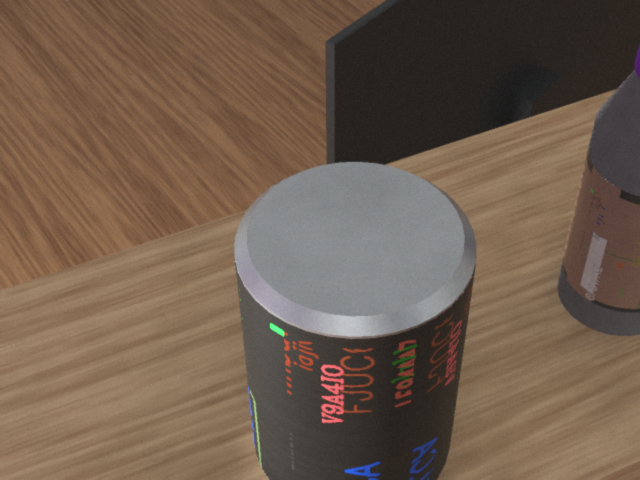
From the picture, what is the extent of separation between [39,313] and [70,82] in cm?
105.9

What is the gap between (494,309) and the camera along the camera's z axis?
42.8 centimetres

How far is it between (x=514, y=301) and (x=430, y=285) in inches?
5.92

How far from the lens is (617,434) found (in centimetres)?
38.3

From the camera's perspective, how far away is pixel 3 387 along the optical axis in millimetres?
402

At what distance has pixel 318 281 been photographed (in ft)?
0.956

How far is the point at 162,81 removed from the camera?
1429 millimetres

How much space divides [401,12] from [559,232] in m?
0.315

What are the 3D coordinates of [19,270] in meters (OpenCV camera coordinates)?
(-0.350, 0.036, 1.174)

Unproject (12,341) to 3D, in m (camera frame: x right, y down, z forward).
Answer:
(-0.128, 0.042, 0.419)

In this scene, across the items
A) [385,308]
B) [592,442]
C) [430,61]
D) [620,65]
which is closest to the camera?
[385,308]

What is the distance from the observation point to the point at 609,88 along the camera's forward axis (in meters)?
1.165

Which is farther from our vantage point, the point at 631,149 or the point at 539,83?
the point at 539,83

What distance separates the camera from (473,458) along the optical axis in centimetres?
37.6

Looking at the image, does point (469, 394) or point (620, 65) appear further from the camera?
point (620, 65)

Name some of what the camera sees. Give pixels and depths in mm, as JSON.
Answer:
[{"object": "can", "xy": [354, 322], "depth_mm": 282}]

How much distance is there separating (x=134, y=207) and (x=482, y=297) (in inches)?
34.24

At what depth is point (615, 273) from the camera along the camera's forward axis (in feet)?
1.288
